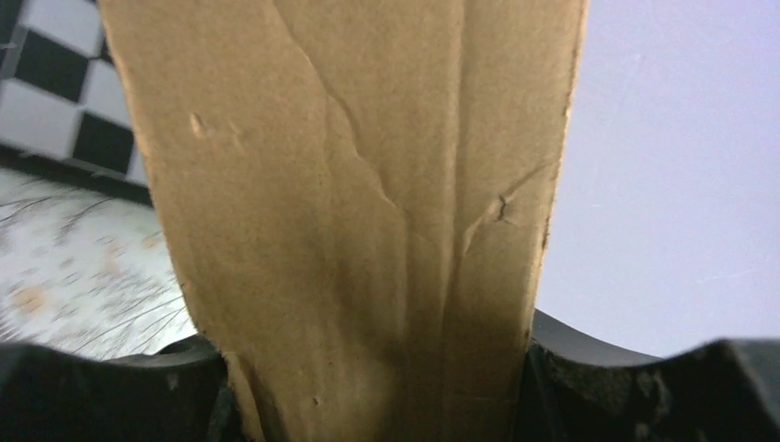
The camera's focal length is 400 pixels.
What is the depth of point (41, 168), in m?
0.233
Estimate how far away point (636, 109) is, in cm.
39.2
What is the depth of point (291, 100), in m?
0.056
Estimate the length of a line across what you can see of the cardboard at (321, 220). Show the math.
Actual span ≈ 6.2 cm
Edges: (161, 220), (548, 220)
Apparent span = 548 − 161 = 387 px
